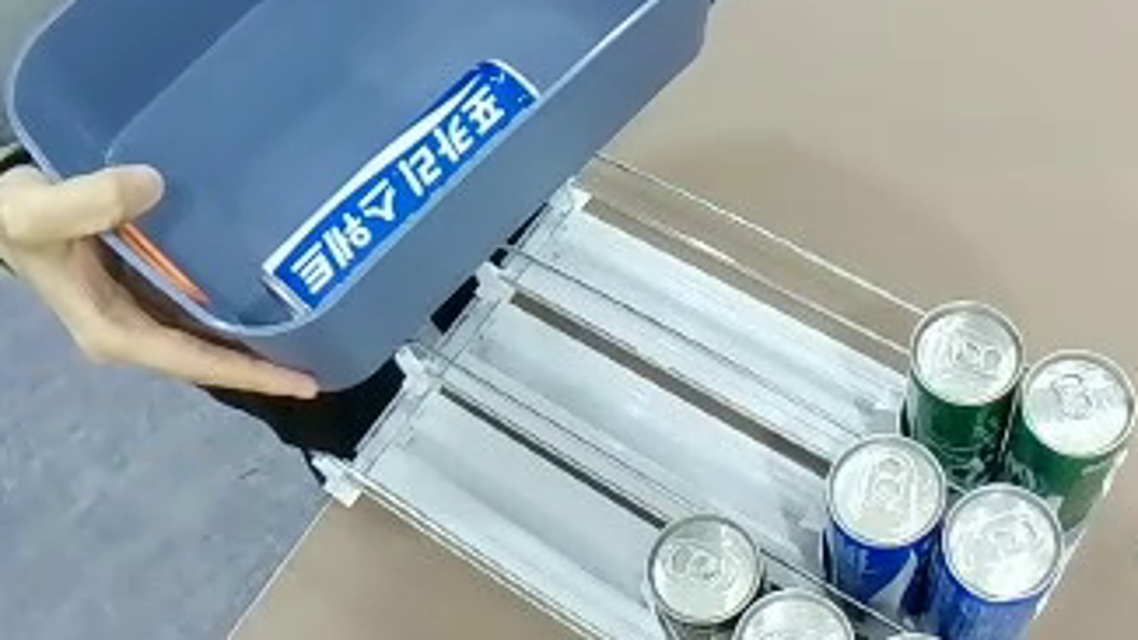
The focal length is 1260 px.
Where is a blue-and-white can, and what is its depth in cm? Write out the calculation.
Pixel: (996, 571)
Edges: (939, 549), (1043, 601)
Size in pixels = √((1043 − 939)² + (601 − 549)²) = 116 px
True size ≈ 4.9 cm
Distance = focal length × true size ÷ size in pixels = 1260 × 4.9 ÷ 116 = 53.2 cm
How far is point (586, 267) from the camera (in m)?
0.758
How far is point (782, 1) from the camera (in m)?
0.830
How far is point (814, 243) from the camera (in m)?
0.745
